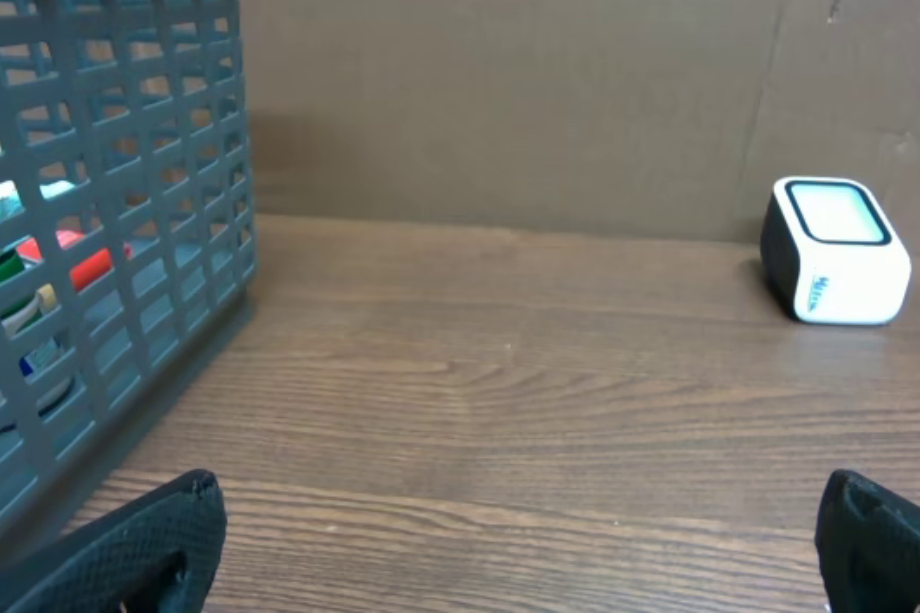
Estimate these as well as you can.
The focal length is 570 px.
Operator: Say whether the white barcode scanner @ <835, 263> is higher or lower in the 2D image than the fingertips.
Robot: higher
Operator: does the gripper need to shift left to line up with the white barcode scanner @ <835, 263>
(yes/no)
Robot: no
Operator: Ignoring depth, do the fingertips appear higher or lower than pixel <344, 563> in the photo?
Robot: higher
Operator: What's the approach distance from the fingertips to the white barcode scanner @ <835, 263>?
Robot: about 33.7 cm
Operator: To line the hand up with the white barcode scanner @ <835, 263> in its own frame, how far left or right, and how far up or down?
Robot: right 25.2 cm, then down 9.3 cm
